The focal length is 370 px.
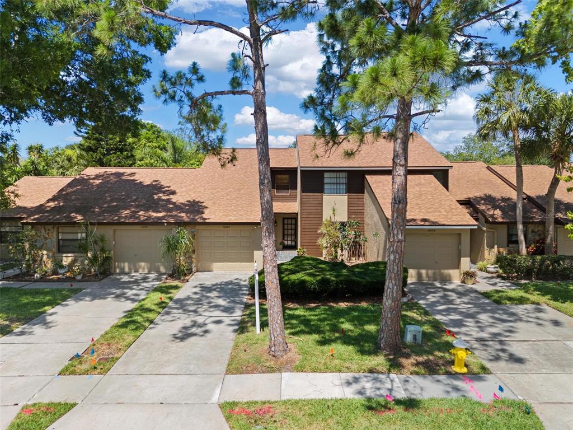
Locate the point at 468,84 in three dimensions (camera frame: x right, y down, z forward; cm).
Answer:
(443, -318, 909)

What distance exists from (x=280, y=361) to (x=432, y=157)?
1502 centimetres

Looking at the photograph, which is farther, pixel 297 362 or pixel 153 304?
pixel 153 304

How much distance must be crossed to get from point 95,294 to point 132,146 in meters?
28.8

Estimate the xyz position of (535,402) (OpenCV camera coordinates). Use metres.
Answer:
(4.01, 3.02, 6.00)

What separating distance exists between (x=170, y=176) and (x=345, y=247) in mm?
10072

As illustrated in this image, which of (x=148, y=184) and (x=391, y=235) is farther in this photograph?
(x=148, y=184)

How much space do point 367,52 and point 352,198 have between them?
1196 centimetres

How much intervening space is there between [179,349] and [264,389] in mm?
2704

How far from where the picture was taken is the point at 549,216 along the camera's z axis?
1556 cm

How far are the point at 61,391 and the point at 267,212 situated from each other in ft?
16.1

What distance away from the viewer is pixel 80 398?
20.5 ft

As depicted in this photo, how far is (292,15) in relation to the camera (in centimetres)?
812

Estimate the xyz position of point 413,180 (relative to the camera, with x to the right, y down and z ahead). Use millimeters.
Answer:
(6149, -1689, 17984)

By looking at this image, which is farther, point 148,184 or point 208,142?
point 148,184

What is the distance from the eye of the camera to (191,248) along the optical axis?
15.7 m

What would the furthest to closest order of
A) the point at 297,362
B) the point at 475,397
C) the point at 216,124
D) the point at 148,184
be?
the point at 148,184
the point at 216,124
the point at 297,362
the point at 475,397

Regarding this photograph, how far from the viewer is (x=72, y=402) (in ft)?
20.1

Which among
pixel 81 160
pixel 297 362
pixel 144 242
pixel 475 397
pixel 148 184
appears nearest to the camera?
pixel 475 397

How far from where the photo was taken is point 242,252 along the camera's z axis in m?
16.4

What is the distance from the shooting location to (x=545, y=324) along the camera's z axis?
385 inches

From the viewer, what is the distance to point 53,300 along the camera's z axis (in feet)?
39.4

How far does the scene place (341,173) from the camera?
61.7ft
